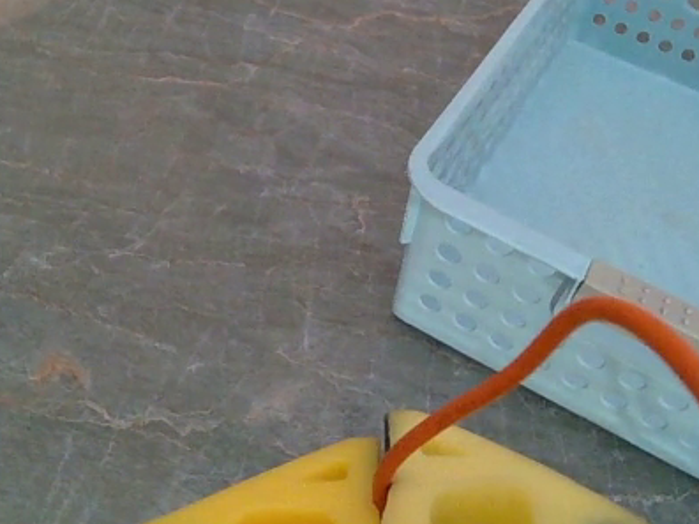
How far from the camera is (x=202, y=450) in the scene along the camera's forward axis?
241mm

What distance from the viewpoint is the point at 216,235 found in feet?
0.984

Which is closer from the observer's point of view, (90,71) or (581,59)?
(90,71)

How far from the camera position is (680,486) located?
25.7 centimetres

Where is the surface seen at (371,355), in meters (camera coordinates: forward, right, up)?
(0.273, 0.009, -0.036)

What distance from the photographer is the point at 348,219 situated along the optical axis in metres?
0.317

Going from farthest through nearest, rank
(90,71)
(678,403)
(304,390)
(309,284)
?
(90,71) > (309,284) > (304,390) > (678,403)

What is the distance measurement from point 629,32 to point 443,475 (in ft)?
1.363

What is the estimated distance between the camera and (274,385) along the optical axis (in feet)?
0.851

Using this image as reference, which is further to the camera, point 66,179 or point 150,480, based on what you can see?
point 66,179

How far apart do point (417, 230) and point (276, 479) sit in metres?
0.165

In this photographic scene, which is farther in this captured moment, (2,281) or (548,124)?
(548,124)

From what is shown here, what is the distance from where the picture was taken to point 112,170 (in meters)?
0.315

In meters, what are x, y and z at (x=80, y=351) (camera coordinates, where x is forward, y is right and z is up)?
(0.257, -0.097, -0.032)

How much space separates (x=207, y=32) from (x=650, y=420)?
304 millimetres

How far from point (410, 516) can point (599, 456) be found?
0.214 meters

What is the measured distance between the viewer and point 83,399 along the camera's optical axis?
246 mm

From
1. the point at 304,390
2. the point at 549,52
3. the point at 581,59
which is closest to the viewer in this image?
the point at 304,390

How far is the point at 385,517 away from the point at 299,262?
230 mm

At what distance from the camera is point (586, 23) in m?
0.427

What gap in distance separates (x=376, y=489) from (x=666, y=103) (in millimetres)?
403

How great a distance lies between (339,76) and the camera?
38.4 cm

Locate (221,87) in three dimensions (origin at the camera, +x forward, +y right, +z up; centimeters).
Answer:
(36.4, -6.8, 9.3)
